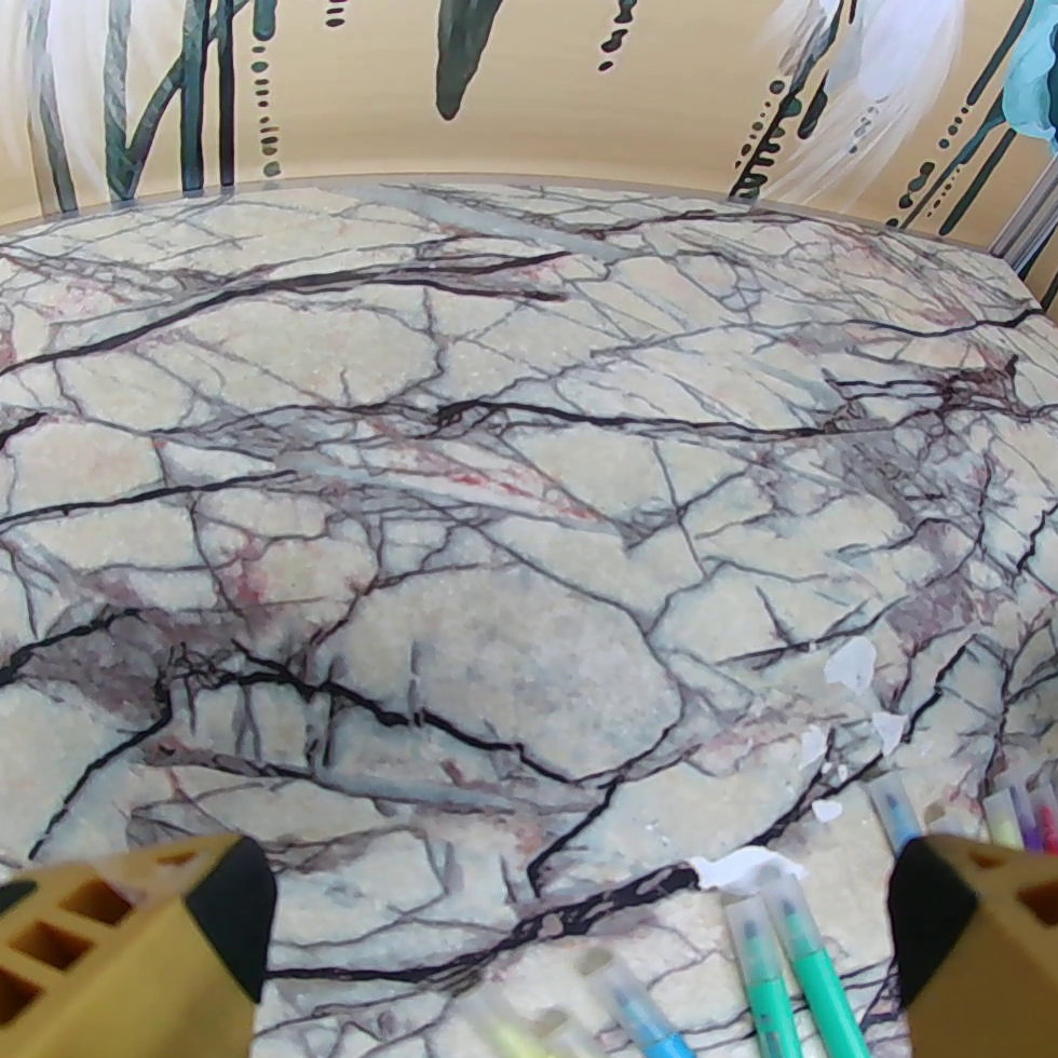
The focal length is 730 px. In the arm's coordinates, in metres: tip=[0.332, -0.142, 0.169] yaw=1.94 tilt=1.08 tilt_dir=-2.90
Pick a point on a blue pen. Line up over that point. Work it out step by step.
Blue pen: at (611, 980)
Where the gripper would land: (445, 916)
Offset right in the picture ~ 0.059 m
Offset up in the picture ~ -0.024 m
Picture right, in the arm's axes = (cos(yaw), sin(yaw)) = (cos(1.94), sin(1.94)) = (-0.361, 0.933)
Picture up, in the arm's axes = (-sin(yaw), cos(yaw)) = (-0.933, -0.361)
Move = offset right * picture right + offset up * picture up = 0.059 * (-0.361, 0.933) + (-0.024) * (-0.933, -0.361) = (0.001, 0.064) m
Target = tip + move = (0.332, -0.142) + (0.001, 0.064) = (0.333, -0.078) m
Length of the move = sqrt(0.001**2 + 0.064**2) = 0.064 m
Lined up already (within 0.02 m)? 0.064 >= 0.02, so no
